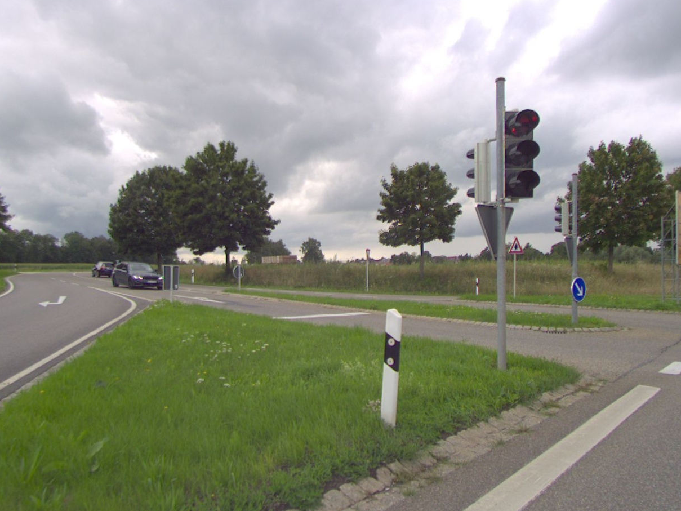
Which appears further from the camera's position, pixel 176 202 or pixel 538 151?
pixel 176 202

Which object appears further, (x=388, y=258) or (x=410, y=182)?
(x=388, y=258)

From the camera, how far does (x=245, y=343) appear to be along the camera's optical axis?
8.48m

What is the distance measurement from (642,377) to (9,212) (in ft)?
212

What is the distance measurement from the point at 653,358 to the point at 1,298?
19053 millimetres

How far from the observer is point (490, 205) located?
25.6 ft

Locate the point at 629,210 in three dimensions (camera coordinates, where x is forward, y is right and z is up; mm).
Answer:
(43503, 21116, 3157)

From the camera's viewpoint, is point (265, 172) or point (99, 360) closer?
point (99, 360)

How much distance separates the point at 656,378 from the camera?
787cm

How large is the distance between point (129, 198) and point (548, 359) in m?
54.2

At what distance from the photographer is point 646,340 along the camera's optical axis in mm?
12223

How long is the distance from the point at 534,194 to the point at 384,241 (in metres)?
32.7

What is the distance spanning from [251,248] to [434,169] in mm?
14860

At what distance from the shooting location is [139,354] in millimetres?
7090

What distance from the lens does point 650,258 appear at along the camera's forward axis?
5530cm

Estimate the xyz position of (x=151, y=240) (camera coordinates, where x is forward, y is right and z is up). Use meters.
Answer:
(55.62, -19.40, 1.47)

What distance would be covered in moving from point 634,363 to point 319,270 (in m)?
33.4

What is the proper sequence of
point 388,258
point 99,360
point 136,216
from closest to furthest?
1. point 99,360
2. point 388,258
3. point 136,216

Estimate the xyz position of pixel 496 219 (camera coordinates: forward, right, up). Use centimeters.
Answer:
(789, 211, 47)

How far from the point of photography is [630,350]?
1052cm

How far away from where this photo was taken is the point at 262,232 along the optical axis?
42.8 metres

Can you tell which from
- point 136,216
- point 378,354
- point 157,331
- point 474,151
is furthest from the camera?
point 136,216

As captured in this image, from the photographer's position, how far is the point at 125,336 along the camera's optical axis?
8927mm
